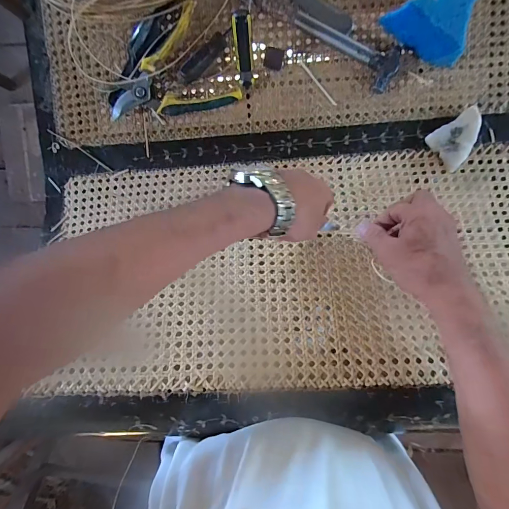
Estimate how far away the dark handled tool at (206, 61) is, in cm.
43.4
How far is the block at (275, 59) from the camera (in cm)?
44.4
